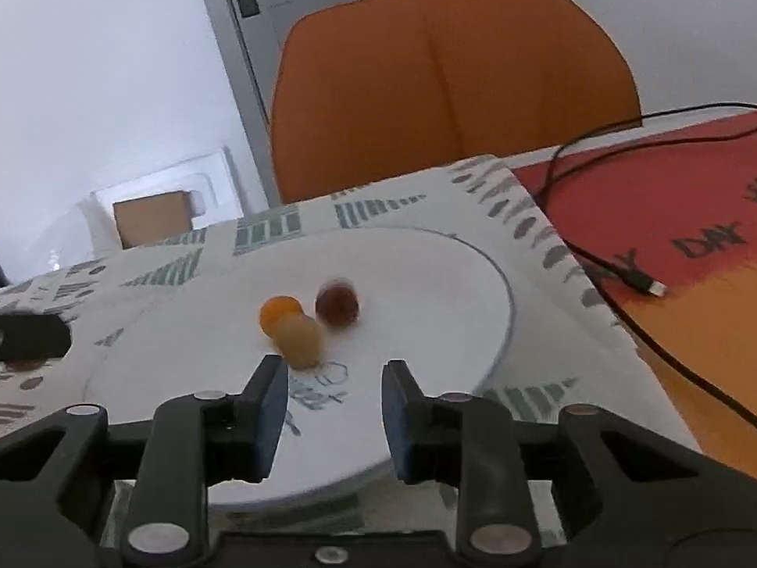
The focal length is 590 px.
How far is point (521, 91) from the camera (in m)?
0.73
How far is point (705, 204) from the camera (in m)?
0.34
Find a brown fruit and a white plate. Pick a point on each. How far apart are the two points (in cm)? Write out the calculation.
Brown fruit: pixel (338, 309), depth ≈ 31.5 cm
White plate: pixel (438, 309), depth ≈ 28.2 cm
Difference across the image ≈ 4.9 cm
Depth difference = 31.5 - 28.2 = 3.3 cm
Distance = sqrt(difference across the image^2 + depth difference^2) = sqrt(4.9^2 + 3.3^2) = 5.9 cm
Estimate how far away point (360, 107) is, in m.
0.73
